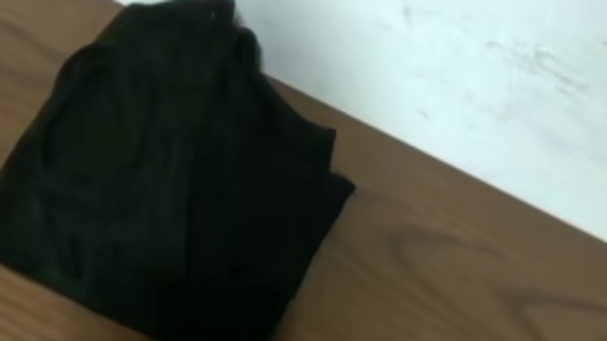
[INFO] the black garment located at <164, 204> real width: 23.2 centimeters
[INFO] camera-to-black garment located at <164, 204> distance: 49.3 centimeters
